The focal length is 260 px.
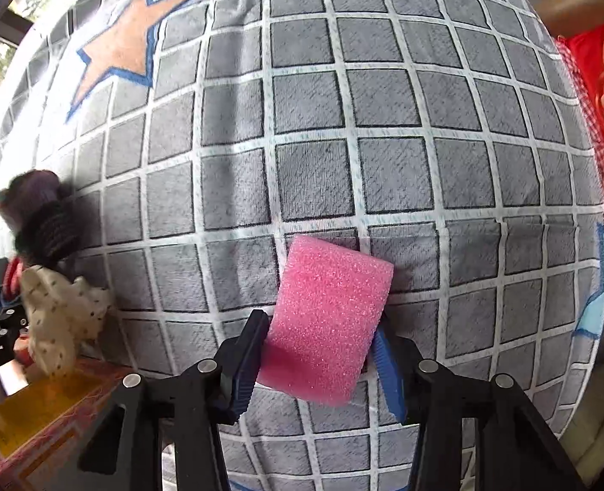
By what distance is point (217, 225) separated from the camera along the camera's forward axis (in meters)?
0.11

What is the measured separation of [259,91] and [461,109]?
9.1 centimetres

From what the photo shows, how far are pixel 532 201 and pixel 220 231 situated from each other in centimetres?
14.5

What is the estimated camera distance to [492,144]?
8.9cm

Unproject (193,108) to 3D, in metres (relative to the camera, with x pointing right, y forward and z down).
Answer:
(-0.054, 0.108, -0.066)

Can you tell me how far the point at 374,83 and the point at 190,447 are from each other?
0.14 meters

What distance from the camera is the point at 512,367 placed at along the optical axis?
0.307 feet

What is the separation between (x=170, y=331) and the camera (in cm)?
11.8

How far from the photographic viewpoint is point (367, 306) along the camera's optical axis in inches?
3.70

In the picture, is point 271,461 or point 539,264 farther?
point 271,461

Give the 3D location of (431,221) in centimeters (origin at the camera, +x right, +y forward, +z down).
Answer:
(5.2, 9.6, -1.0)

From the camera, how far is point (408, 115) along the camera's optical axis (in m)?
0.09

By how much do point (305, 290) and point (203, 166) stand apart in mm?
70

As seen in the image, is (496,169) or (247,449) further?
(247,449)

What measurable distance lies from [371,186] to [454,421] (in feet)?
0.28

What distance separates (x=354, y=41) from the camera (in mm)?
94

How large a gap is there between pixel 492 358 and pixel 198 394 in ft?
0.42

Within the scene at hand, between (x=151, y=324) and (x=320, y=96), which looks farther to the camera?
(x=151, y=324)

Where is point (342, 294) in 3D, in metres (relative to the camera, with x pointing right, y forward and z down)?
(0.015, 0.095, 0.018)

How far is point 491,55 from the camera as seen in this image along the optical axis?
3.23 inches

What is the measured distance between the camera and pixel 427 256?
0.10 meters
